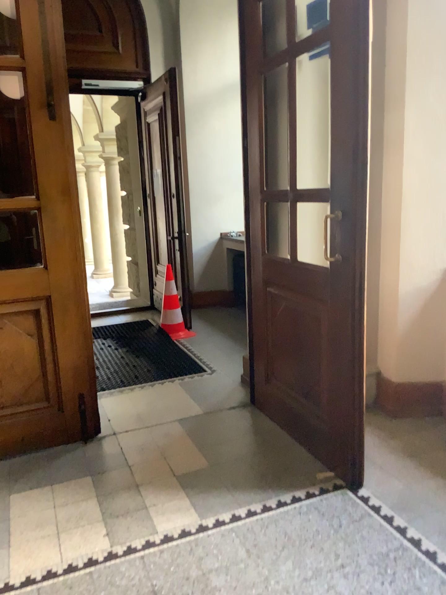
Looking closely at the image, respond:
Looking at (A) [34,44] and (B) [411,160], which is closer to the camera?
(A) [34,44]

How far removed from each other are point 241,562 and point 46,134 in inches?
88.4

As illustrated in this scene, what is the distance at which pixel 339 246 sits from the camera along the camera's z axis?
7.51 ft

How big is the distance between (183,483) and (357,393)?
3.22 feet

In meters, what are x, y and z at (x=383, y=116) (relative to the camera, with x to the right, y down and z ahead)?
(0.97, -1.05, 2.95)

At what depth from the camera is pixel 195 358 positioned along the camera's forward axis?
14.5ft

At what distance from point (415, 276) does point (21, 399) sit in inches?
95.6

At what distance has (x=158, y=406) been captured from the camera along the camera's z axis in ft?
11.3

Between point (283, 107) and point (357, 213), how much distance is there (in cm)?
101

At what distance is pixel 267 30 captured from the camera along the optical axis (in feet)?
9.61

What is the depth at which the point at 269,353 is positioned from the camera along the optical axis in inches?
124

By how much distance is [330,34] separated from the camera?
2109mm

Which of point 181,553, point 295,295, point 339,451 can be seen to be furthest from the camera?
point 295,295

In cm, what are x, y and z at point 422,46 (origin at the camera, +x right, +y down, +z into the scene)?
(112, -137, 276)

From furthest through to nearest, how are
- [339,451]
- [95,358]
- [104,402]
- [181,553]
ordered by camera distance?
[95,358] > [104,402] > [339,451] > [181,553]

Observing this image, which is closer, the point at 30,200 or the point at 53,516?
the point at 53,516

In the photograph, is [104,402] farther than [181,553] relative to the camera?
Yes

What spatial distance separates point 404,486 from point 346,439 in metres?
0.35

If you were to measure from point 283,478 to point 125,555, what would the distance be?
33.8 inches

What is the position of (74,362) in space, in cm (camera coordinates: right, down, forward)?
(-87, 42, 289)

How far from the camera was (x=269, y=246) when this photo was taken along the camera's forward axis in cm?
305

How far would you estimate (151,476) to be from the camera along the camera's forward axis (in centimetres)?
256

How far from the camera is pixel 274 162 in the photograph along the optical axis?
2.92m
